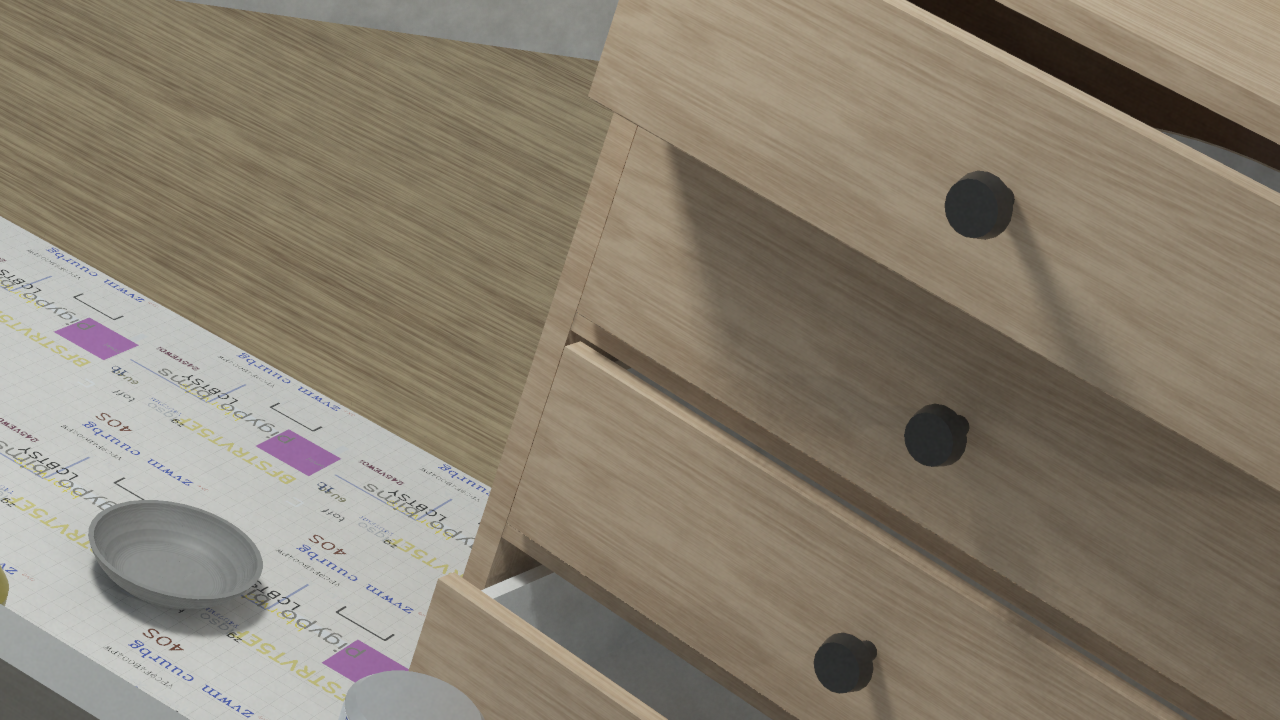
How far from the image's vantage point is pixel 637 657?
150.8 centimetres

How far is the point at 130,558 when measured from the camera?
1.465m

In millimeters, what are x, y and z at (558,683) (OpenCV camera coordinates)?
(-39, 154, 1289)

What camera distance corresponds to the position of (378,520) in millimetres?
1589

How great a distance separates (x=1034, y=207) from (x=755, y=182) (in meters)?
0.133

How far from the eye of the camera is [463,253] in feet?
11.765

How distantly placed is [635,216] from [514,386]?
2.029 m

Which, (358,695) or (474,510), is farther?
(474,510)

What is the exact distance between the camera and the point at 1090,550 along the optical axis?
1164mm

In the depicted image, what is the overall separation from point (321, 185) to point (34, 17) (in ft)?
1.783

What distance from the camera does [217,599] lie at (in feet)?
4.672

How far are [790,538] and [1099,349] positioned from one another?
219 mm

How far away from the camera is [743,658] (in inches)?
50.43

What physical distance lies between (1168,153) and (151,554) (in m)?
0.659

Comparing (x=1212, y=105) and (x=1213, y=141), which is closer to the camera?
(x=1212, y=105)

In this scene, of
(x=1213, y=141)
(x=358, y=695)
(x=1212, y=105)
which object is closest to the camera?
(x=1212, y=105)

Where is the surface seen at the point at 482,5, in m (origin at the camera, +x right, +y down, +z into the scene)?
(-0.249, -0.560, 4.282)

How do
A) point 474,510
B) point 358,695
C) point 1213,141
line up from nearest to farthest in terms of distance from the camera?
point 358,695, point 1213,141, point 474,510

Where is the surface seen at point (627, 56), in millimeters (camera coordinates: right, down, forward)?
(-5, -133, 1191)

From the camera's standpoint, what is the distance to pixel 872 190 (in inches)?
44.60

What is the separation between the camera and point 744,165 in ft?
3.828

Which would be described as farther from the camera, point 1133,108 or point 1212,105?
point 1133,108

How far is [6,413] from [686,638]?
0.484 meters
